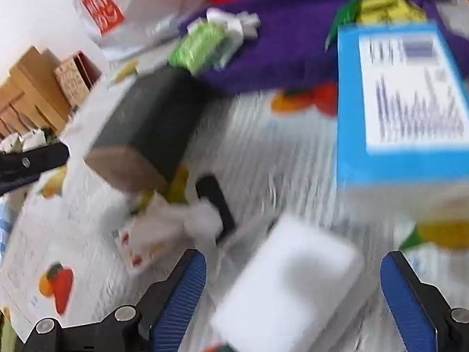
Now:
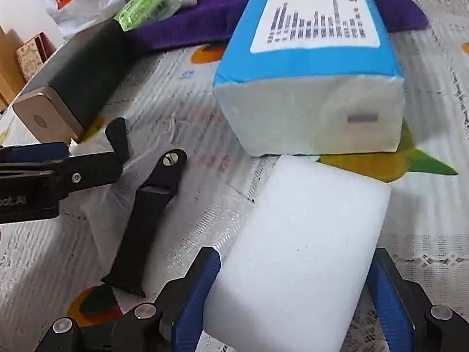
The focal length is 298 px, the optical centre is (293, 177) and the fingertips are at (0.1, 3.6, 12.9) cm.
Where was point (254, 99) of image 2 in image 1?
[374, 194]
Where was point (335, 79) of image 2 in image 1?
[445, 184]
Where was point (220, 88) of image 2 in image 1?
[346, 189]
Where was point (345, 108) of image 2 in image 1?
[446, 199]
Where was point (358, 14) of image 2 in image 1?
[452, 99]
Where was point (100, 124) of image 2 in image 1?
[185, 177]
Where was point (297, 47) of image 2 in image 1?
[410, 148]
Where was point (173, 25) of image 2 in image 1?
[245, 71]
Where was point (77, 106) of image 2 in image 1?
[159, 161]
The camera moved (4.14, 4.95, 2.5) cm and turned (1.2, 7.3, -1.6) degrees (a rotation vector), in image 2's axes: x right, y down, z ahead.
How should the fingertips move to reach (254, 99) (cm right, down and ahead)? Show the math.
In image 1: (374, 194)
Lens distortion: small
With the camera's turn undone = (374, 194) rotated by (-1.2, -7.3, 1.6) degrees = (334, 201)
Disparity in y = 201 − 99 = 102 px
Pixels from centre = 201 − 177 = 24 px
Depth = (focal length × move down − pixels from centre × move ahead) ÷ disparity = (298 × 4.95 − 24 × 2.5) ÷ 102 = (1475.1 − 60) ÷ 102 = 1415.1 ÷ 102 = 13.9 cm
Right of the camera = (x − centre x) × depth ÷ focal length = (254 − 293) × 13.9 ÷ 298 = -1.8 cm
Down from the camera = (y − centre y) × depth ÷ focal length = (99 − 177) × 13.9 ÷ 298 = -3.6 cm
Offset = (right, down, depth) − fingertips = (-1.8, -3.6, 13.9) − (0.1, 3.6, 12.9) = (-1.9, -7.2, 1.0) cm
Would closing now pinch that exact spot? no
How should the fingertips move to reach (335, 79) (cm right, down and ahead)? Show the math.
In image 1: (445, 184)
Lens distortion: noticeable, but triangulation still works here
With the camera's turn undone = (445, 184) rotated by (-1.2, -7.3, 1.6) degrees = (400, 193)
Disparity in y = 193 − 79 = 114 px
Pixels from centre = 193 − 177 = 16 px
Depth = (focal length × move down − pixels from centre × move ahead) ÷ disparity = (298 × 4.95 − 16 × 2.5) ÷ 114 = (1475.1 − 40) ÷ 114 = 1435.1 ÷ 114 = 12.6 cm
Right of the camera ≈ 1.9 cm
Down from the camera ≈ -4.3 cm
Offset = (right, down, depth) − fingertips = (1.9, -4.3, 12.6) − (0.1, 3.6, 12.9) = (1.8, -7.9, -0.3) cm
Would closing now pinch that exact spot? no
